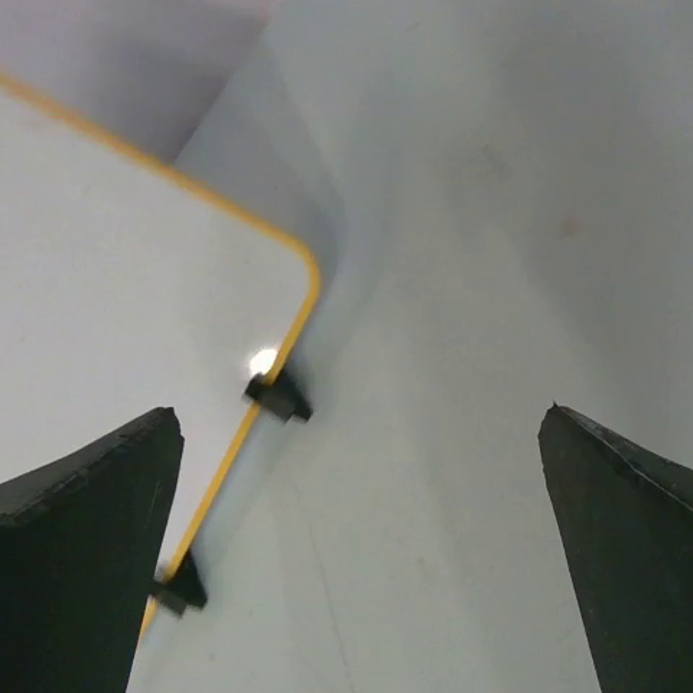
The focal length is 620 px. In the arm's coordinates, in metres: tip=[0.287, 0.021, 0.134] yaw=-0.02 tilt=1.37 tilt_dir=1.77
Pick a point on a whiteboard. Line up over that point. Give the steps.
Whiteboard: at (62, 295)
Spot straight below the gripper: (605, 479)
Gap right in the picture ≈ -0.253 m
Gap up in the picture ≈ 0.127 m
Picture right, in the arm's axes = (cos(yaw), sin(yaw)) = (cos(-0.02), sin(-0.02)) = (1.000, -0.020)
Picture up, in the arm's axes = (-sin(yaw), cos(yaw)) = (0.020, 1.000)
Move = gap right · picture right + gap up · picture up = -0.253 · (1.000, -0.020) + 0.127 · (0.020, 1.000) = (-0.250, 0.132) m
Target = tip + move = (0.287, 0.021) + (-0.250, 0.132) = (0.037, 0.153) m
Distance to move = √((-0.250)² + 0.132²) = 0.283 m
Lined up before moving (within 0.02 m)? 0.283 ≥ 0.02, so no
